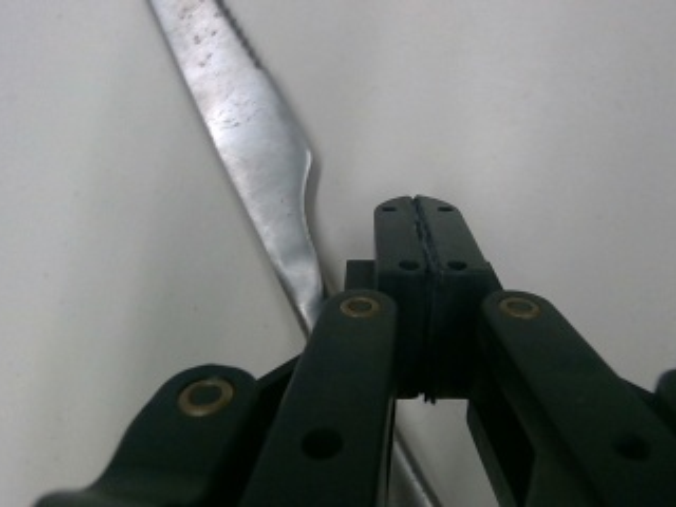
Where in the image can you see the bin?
not in this picture
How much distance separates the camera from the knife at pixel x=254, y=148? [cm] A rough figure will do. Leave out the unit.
12
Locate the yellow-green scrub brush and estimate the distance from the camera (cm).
yellow-green scrub brush not visible
